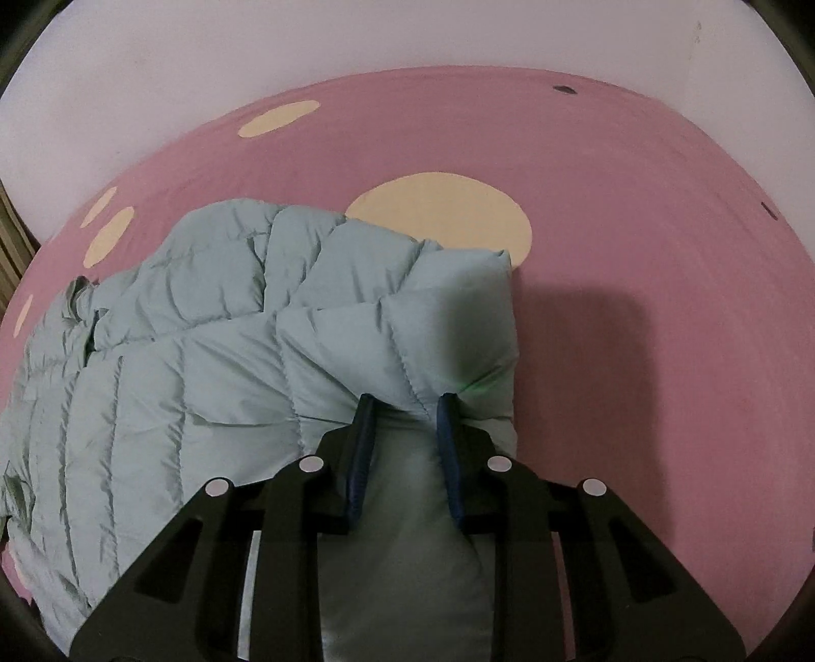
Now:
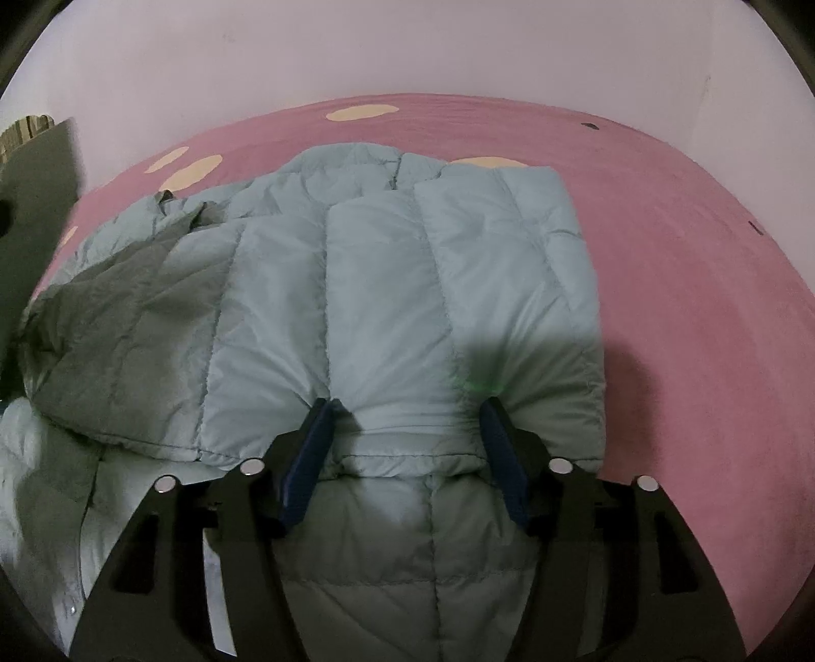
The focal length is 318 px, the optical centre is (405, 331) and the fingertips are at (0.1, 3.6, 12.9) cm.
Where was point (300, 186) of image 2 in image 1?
[166, 291]
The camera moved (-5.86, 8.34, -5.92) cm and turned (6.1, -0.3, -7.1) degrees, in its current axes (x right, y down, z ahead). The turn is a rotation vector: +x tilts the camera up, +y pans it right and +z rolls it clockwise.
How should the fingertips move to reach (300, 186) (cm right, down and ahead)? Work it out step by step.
In image 1: (166, 291)
Lens distortion: too large to triangulate
Estimated depth ≈ 20.9 cm
Right of the camera ≈ -7.7 cm
Down from the camera ≈ -10.8 cm
Offset = (right, down, depth) − fingertips = (-7.7, -10.8, 20.9) − (0.1, 3.6, 12.9) = (-7.8, -14.4, 8.0) cm
Would the fingertips close on that exact spot? no
